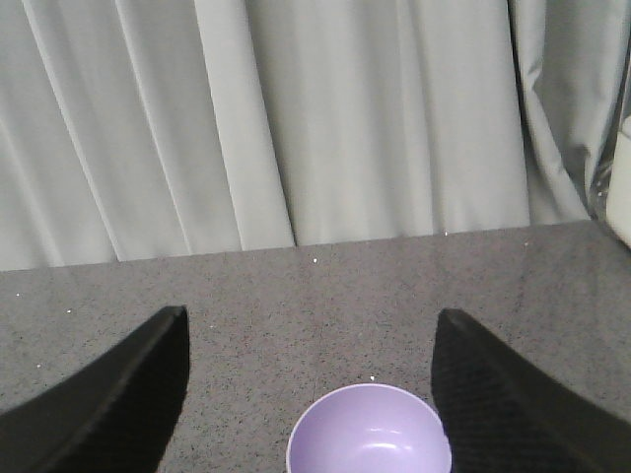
Along the approach axis only, how far from the fingertips to the bowl at <371, 428> in centimetres?
25.9
What's the planar correction from the current tool axis to the bowl at <371, 428> in centimetres? Positive means right and down.
5.5, 27.9
